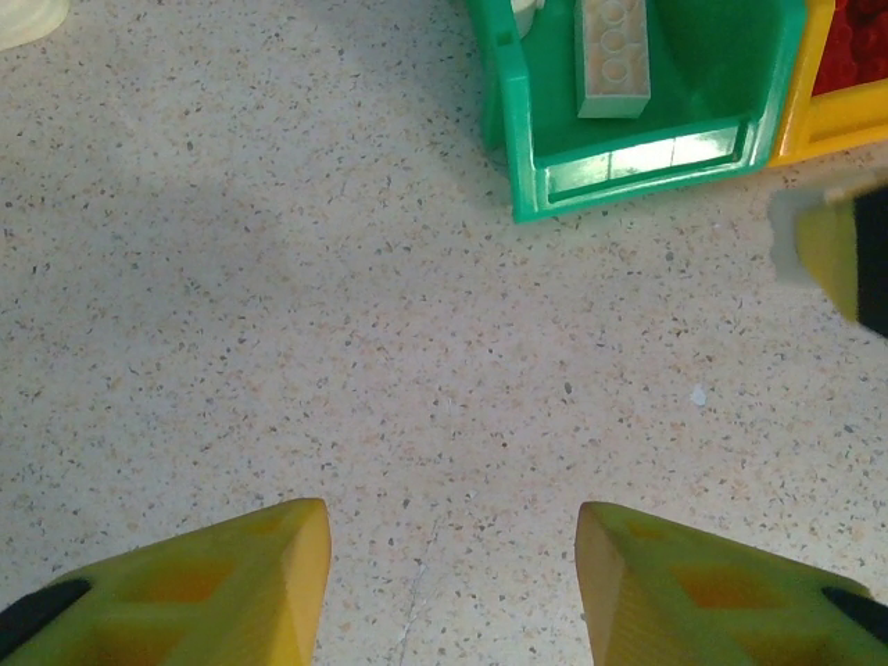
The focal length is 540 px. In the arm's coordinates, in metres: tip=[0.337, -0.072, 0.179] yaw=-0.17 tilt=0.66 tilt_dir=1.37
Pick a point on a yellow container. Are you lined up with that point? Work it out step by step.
Yellow container: pixel (847, 118)
Where the gripper would land if lowered straight down: (446, 471)
Offset right in the image ~ 0.179 m
Offset up in the image ~ 0.156 m
Image right, in the arm's axes = (cos(yaw), sin(yaw)) = (cos(-0.17), sin(-0.17)) = (0.986, -0.169)
Image up, in the arm's axes = (-sin(yaw), cos(yaw)) = (0.169, 0.986)
Move = offset right * image right + offset up * image up = 0.179 * (0.986, -0.169) + 0.156 * (0.169, 0.986) = (0.203, 0.124) m
Goal = tip + move = (0.337, -0.072) + (0.203, 0.124) = (0.540, 0.052) m
Length of the move = sqrt(0.203**2 + 0.124**2) = 0.238 m
Lined up (within 0.02 m)? 0.238 >= 0.02, so no
